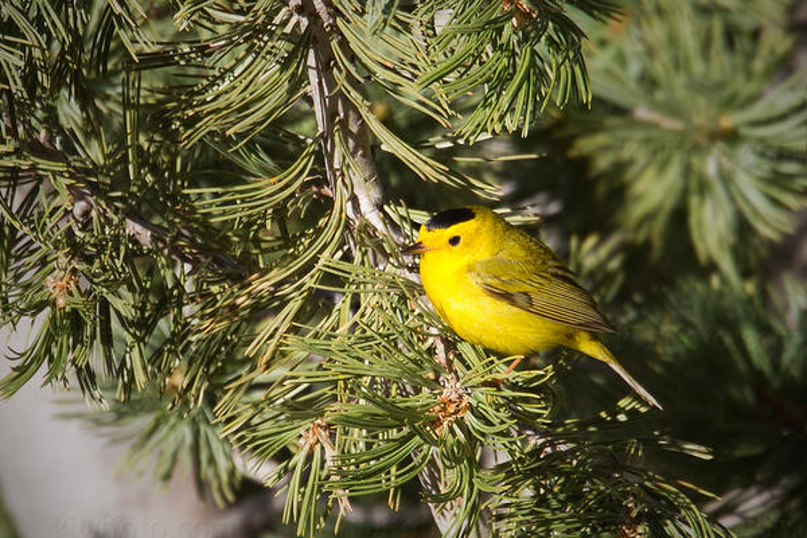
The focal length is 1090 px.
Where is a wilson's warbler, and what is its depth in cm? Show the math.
Location: (509, 289)
Edge pixels: (420, 230), (659, 405)
Size in pixels = √((659 − 420)² + (405 − 230)²) = 296 px
Actual size ≈ 10.0 cm
Depth = focal length × actual size / size in pixels = 1090 × 10.0 / 296 = 36.8 cm
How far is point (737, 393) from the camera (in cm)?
41.3
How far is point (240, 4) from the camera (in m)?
0.316
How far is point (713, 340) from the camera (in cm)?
42.5
